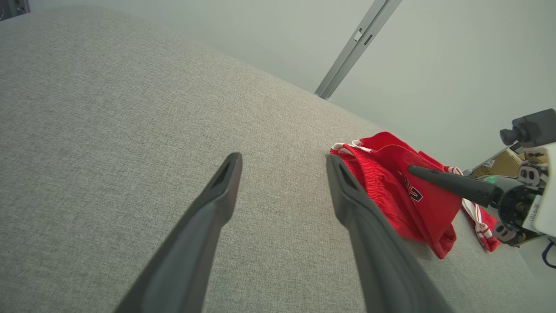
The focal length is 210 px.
The surface at (176, 170) has a depth from the camera of 20.0 centimetres.
The surface at (321, 244) is at a depth of 22.0 centimetres.
Looking at the surface at (272, 54) and the surface at (74, 94), the camera sits closer to the surface at (74, 94).
Going straight from the surface at (176, 170) to the surface at (74, 94) covers 13.0 centimetres.
In this image, the depth of the surface at (360, 220) is roughly 7.5 centimetres.
Looking through the camera, the surface at (82, 213) is about 15.0 centimetres away.
In this image, the depth of the surface at (118, 228) is roughly 15.5 centimetres.
